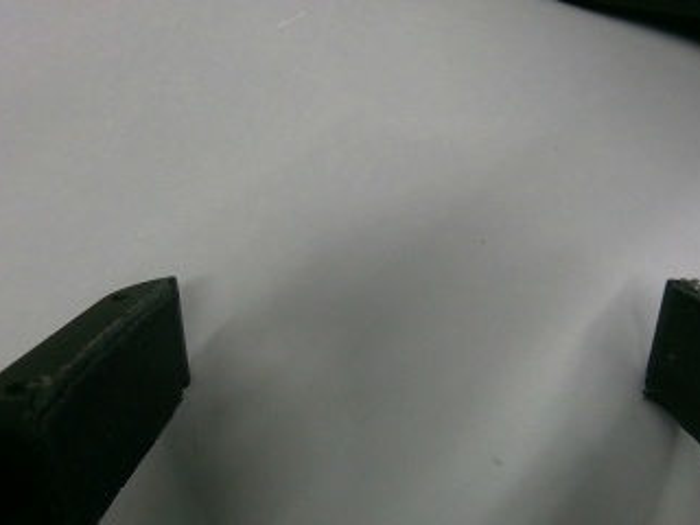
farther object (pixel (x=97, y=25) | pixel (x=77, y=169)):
pixel (x=97, y=25)
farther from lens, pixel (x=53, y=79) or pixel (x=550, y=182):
pixel (x=53, y=79)
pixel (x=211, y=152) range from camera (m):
0.133
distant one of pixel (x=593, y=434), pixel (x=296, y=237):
pixel (x=296, y=237)
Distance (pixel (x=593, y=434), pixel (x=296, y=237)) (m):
0.081
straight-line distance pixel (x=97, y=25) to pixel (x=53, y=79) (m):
0.024
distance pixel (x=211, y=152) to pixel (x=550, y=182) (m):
0.092
